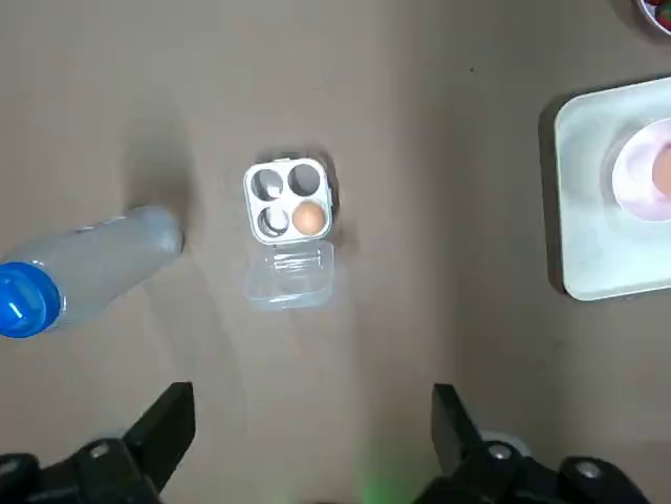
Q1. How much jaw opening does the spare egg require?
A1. Looks like 3.7 cm.

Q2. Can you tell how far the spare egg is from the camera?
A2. Around 48.9 cm.

